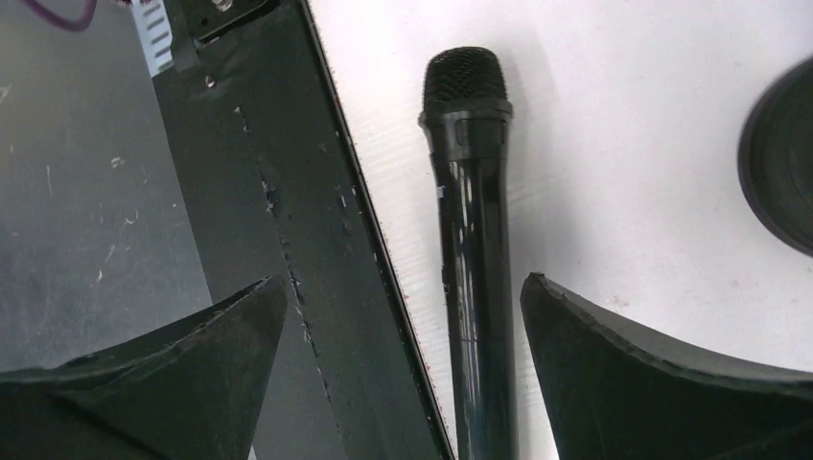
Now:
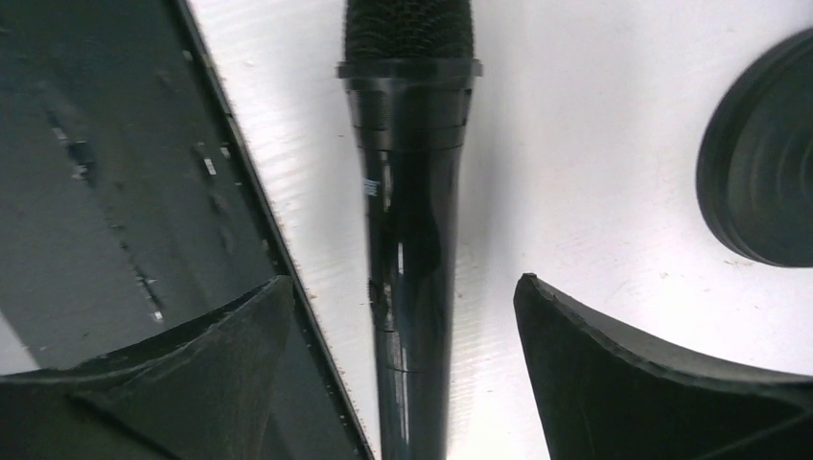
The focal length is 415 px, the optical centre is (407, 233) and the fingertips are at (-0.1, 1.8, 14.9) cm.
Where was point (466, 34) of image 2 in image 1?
[495, 85]
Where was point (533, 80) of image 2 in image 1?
[568, 123]
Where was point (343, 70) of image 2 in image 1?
[421, 117]
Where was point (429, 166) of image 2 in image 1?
[478, 170]
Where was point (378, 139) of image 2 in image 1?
[443, 157]
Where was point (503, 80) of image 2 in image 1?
[545, 127]
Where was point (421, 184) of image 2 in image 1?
[473, 185]
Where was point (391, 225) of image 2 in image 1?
[453, 217]
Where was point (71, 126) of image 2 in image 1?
[270, 180]
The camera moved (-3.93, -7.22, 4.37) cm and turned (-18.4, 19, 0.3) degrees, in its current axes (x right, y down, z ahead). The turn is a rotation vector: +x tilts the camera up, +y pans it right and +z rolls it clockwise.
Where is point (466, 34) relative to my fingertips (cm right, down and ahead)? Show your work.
Match in image 1: (495, 85)
Lens distortion: small
Corrected for the turn = (495, 85) rotated by (18.4, -19, -0.3) degrees = (357, -88)
Disparity in y = -88 − 34 = -122 px
Pixels from centre = -88 − 233 = -321 px
Depth = (focal length × move down − pixels from centre × move ahead) / disparity = (415 × (-7.22) − (-321) × 4.37) / (-122) = (-2996.3 − (-1402.77)) / (-122) = -1593.53 / (-122) = 13.1 cm
Right of the camera = (x − centre x) × depth / focal length = (466 − 407) × 13.1 / 415 = 1.9 cm
Down from the camera = (y − centre y) × depth / focal length = (34 − 233) × 13.1 / 415 = -6.3 cm
Offset = (right, down, depth) − fingertips = (1.9, -6.3, 13.1) − (-0.1, 1.8, 14.9) = (2.0, -8.1, -1.8) cm
Between the fingers? no
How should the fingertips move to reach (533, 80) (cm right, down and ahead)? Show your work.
Match in image 1: (568, 123)
Lens distortion: small
Corrected for the turn = (568, 123) rotated by (18.4, -19, -0.3) degrees = (433, -25)
Disparity in y = -25 − 80 = -105 px
Pixels from centre = -25 − 233 = -258 px
Depth = (focal length × move down − pixels from centre × move ahead) / disparity = (415 × (-7.22) − (-258) × 4.37) / (-105) = (-2996.3 − (-1127.46)) / (-105) = -1868.84 / (-105) = 17.8 cm
Right of the camera = (x − centre x) × depth / focal length = (533 − 407) × 17.8 / 415 = 5.4 cm
Down from the camera = (y − centre y) × depth / focal length = (80 − 233) × 17.8 / 415 = -6.6 cm
Offset = (right, down, depth) − fingertips = (5.4, -6.6, 17.8) − (-0.1, 1.8, 14.9) = (5.5, -8.4, 2.9) cm
Between the fingers? no
